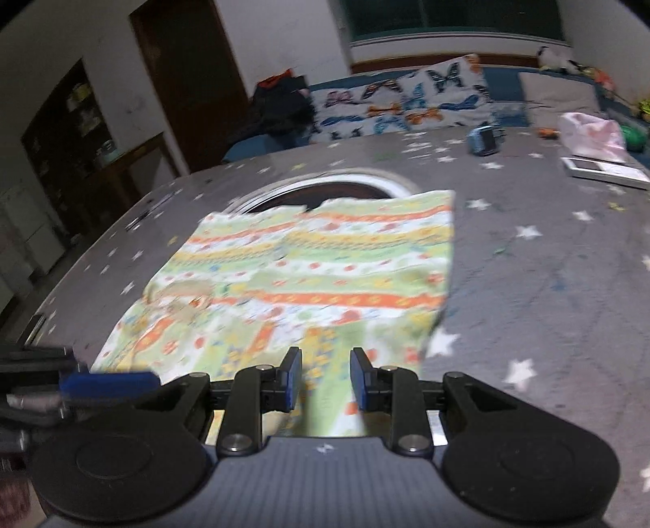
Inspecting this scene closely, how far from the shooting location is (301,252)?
304 mm

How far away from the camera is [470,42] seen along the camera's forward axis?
5.411ft

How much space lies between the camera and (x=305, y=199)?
1.324 ft

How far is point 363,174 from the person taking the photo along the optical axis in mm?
420

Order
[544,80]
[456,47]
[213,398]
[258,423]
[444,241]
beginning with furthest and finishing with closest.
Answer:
1. [456,47]
2. [544,80]
3. [444,241]
4. [213,398]
5. [258,423]

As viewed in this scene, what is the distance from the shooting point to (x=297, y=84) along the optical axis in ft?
5.600

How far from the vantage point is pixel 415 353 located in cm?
16.7

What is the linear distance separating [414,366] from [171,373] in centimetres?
16.7

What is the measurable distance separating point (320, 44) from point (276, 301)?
7.069 ft

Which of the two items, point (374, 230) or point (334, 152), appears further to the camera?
point (334, 152)

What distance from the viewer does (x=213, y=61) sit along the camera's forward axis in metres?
1.857

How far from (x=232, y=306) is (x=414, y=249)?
0.164 m

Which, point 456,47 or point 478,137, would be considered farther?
point 456,47

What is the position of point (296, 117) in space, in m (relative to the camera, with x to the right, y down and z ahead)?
(-0.173, -1.005, 1.662)

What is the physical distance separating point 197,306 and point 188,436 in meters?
0.234

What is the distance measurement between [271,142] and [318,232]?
55.93 inches

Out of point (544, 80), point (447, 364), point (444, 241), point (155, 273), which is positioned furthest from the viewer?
point (544, 80)

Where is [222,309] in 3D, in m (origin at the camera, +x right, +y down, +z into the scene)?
(-0.089, 0.025, 0.255)

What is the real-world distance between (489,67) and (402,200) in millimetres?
1901

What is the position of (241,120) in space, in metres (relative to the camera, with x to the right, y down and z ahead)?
(-0.687, -1.329, 2.189)

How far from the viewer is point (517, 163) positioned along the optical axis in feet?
1.128

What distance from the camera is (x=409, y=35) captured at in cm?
178.9
